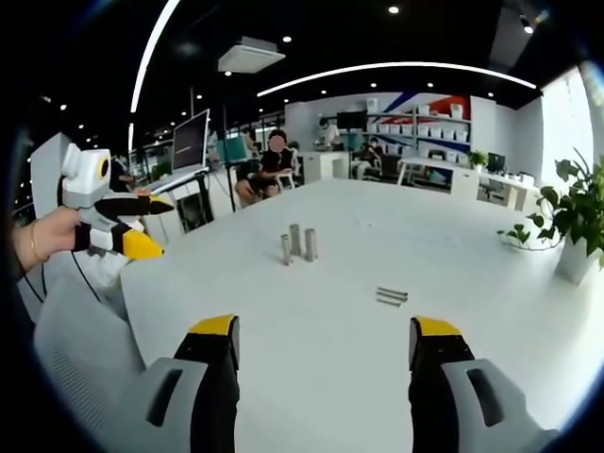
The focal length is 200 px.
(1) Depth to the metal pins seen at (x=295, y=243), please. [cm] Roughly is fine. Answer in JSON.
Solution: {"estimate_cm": 42}
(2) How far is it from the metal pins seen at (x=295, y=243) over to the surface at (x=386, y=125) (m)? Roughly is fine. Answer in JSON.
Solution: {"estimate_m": 5.28}
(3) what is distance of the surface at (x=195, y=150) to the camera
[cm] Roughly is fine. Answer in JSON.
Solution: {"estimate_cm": 66}
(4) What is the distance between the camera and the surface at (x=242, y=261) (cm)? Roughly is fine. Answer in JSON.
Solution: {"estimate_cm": 41}
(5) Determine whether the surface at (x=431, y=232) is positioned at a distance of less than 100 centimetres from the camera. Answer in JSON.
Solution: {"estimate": true}
